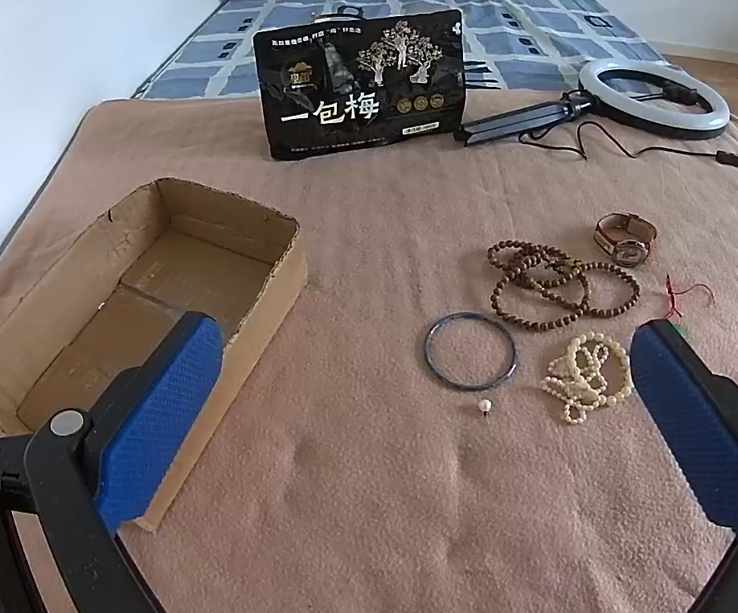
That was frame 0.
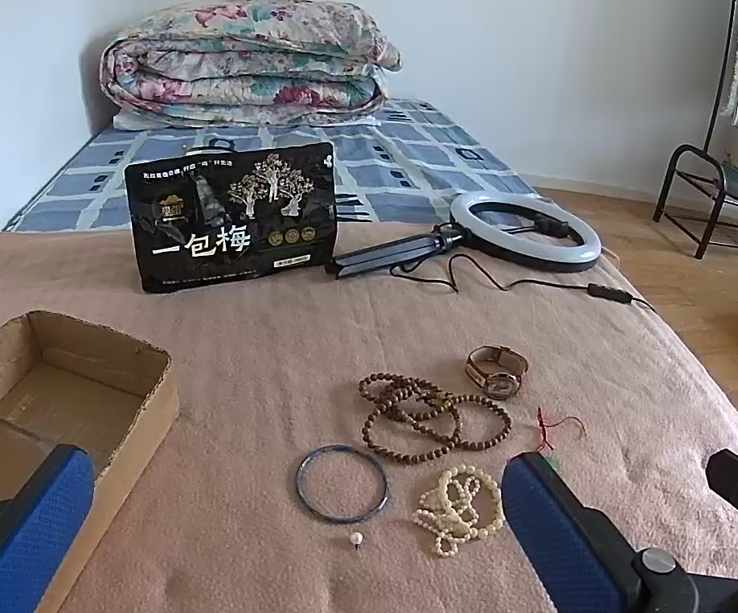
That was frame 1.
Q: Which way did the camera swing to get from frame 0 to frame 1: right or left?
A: right
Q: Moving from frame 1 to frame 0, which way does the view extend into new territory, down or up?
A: down
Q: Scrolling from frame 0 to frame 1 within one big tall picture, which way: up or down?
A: up
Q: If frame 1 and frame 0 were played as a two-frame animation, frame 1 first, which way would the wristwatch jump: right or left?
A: right
